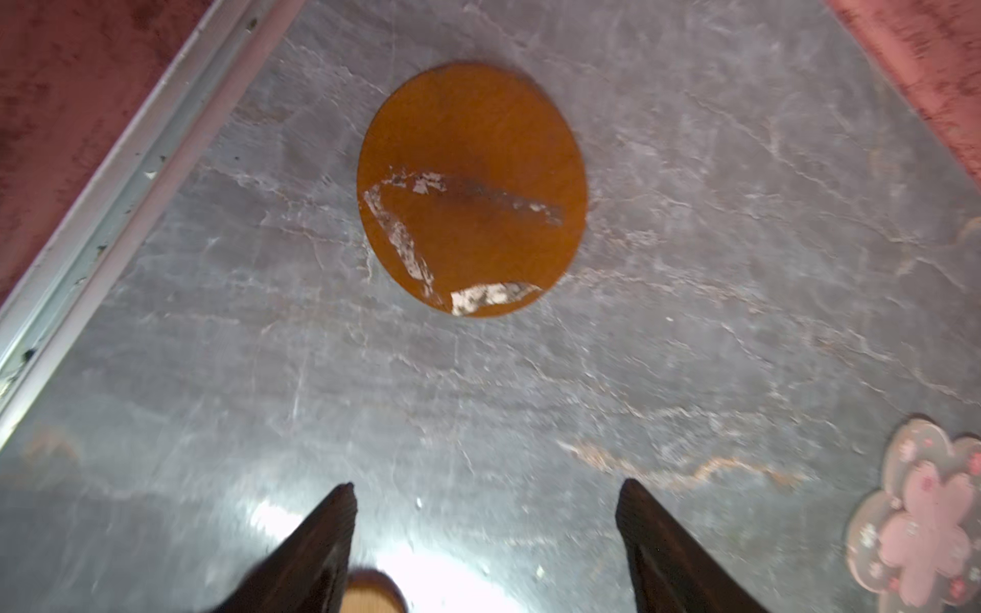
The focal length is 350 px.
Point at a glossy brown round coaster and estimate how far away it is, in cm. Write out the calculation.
Position in the image: (471, 173)
Edge pixels: (364, 226), (580, 154)
Span in the image = √((580 - 364)² + (226 - 154)²) = 228 px
Physical span ≈ 10.9 cm
Depth = focal length · physical span / span in the image = 350 · 10.9 / 228 = 16.7 cm
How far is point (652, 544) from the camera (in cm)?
7.6
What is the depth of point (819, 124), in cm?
22.1
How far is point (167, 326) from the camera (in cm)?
14.5
